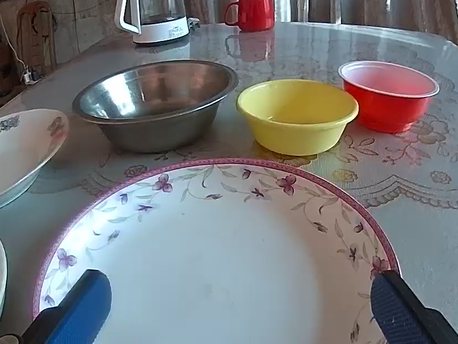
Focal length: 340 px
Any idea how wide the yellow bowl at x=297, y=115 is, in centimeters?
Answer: 10 cm.
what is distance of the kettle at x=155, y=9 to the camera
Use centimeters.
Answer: 67 cm.
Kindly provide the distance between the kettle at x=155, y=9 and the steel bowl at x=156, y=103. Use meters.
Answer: 0.42 m.
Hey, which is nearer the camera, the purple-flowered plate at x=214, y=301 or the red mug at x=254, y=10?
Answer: The purple-flowered plate.
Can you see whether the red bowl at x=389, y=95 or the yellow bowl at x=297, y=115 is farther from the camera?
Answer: The yellow bowl.
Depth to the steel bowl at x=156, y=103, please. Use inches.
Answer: 15 in.
